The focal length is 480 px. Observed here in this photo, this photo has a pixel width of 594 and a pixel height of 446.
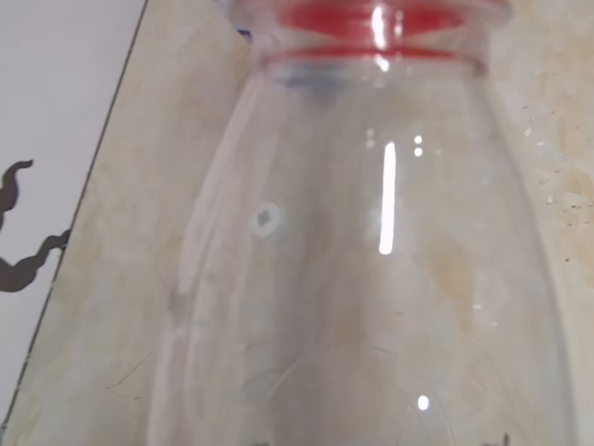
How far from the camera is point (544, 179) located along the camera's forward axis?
0.893ft

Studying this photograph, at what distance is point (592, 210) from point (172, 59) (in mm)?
472

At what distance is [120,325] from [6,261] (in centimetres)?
19.2

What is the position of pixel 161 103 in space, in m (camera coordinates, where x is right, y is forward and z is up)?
(-0.145, 0.549, 0.125)

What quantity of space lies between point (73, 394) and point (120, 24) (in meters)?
0.443

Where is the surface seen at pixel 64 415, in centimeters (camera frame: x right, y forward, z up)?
(-20.7, 47.5, -16.3)

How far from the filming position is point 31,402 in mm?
513

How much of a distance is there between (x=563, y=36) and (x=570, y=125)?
63 mm

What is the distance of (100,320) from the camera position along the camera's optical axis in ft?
1.606

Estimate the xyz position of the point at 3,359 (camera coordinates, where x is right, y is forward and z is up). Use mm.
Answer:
(-308, 566, -135)

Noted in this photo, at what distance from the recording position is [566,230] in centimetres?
25.7

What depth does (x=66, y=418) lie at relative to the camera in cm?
47.2

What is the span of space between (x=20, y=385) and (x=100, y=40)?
0.397 meters

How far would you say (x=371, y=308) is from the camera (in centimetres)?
6.9

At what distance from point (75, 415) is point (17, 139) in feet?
0.980

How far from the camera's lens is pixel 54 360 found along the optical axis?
1.682ft

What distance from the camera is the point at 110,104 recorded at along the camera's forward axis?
2.158ft

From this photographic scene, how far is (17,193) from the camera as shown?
1.914ft
